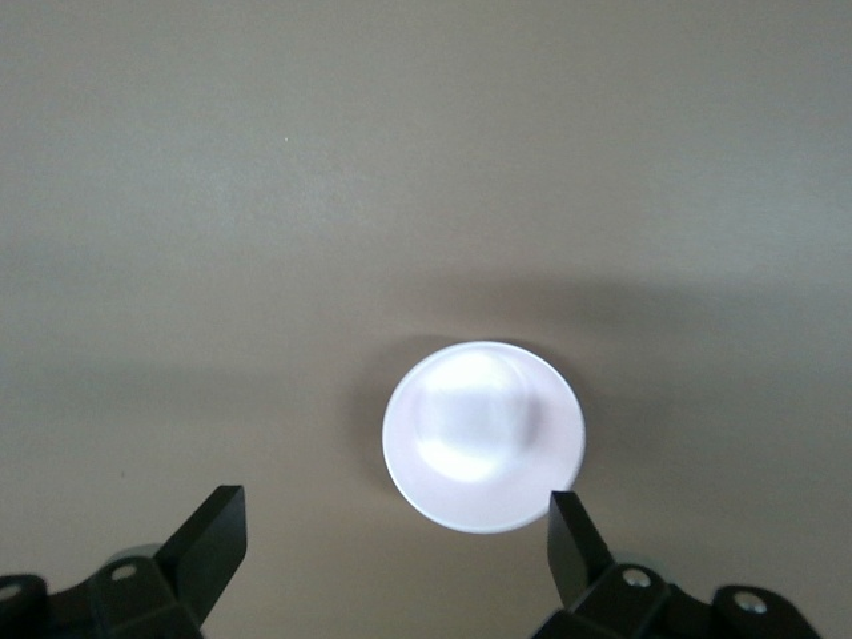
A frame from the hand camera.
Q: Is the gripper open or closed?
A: It's open.
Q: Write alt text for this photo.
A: A pale round dish on a plain surface, seen between two black gripper fingers.
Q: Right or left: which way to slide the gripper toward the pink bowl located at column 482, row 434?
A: right
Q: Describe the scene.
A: A round, whitish bowl-like object sits on a plain grey-beige surface, with bright light reflecting inside it. Two black gripper fingers reach in from the bottom corners, and soft shadows fall across the surface.
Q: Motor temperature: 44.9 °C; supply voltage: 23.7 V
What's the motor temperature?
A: The motor temperature is 44.9 °C.
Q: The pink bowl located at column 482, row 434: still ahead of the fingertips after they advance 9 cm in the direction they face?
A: Yes
